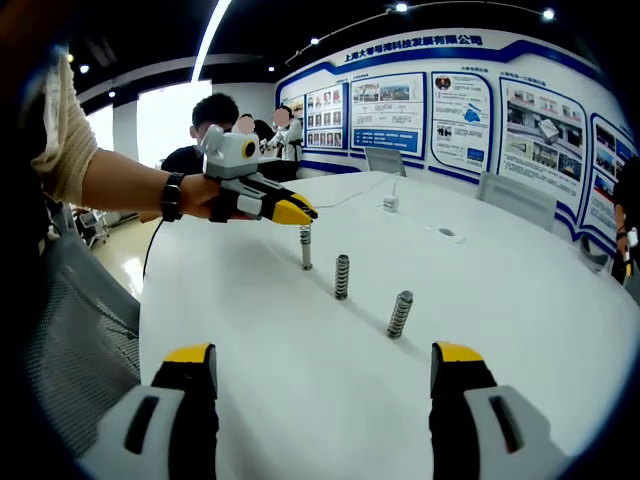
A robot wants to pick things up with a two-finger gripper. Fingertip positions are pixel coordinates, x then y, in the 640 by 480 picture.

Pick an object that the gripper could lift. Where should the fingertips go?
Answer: [[394, 301], [404, 337]]

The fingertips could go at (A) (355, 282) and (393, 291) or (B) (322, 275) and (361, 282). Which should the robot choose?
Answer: B

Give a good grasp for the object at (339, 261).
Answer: [[320, 281], [361, 276]]

